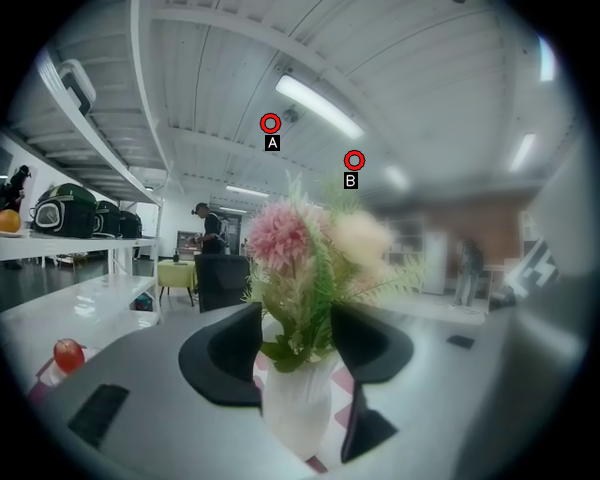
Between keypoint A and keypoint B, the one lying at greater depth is keypoint B.
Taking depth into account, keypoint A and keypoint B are 6.1 feet apart.
